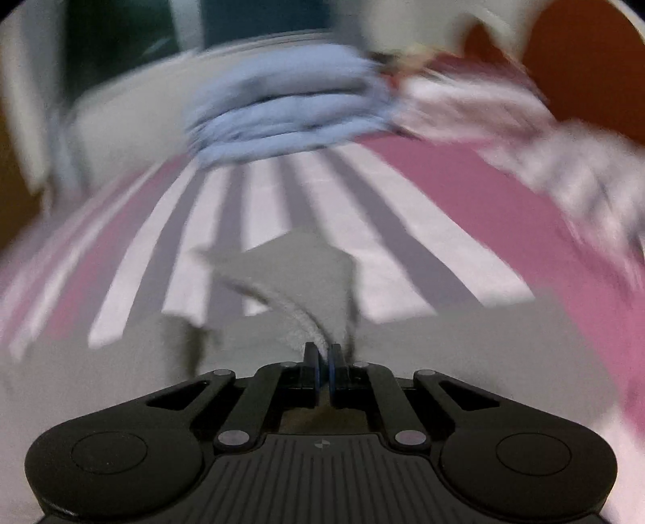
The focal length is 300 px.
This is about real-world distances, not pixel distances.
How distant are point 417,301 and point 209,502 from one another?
23.3 cm

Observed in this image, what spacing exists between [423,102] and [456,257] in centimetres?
53.7

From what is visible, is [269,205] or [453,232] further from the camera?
[269,205]

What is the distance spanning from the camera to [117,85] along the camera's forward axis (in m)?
1.047

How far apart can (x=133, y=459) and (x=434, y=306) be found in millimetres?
233

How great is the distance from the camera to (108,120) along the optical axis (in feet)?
3.701

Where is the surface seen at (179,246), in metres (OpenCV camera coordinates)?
(-0.198, -0.043, 0.367)

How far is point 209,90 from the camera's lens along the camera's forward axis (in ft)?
1.940

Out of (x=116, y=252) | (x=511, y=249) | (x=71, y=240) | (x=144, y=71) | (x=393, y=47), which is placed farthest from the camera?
(x=393, y=47)

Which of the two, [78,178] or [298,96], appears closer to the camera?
[298,96]

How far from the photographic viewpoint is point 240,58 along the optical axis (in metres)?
1.179

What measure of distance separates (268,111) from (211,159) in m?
0.185

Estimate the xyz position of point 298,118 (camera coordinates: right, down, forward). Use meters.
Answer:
(-0.069, -0.393, 0.658)

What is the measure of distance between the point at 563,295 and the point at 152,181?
2.844 feet

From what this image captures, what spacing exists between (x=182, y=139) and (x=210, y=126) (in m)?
0.903

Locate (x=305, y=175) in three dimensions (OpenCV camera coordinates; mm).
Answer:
(-38, -184, 512)

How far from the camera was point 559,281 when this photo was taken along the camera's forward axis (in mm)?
246

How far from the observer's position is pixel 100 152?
1203 mm

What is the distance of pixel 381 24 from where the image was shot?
1.164 metres

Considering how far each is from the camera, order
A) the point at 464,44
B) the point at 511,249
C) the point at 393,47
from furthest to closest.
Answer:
the point at 393,47, the point at 464,44, the point at 511,249

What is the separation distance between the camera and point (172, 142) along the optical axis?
1316 millimetres

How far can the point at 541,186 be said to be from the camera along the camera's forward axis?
41.3 centimetres

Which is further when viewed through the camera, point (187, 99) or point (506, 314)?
point (187, 99)
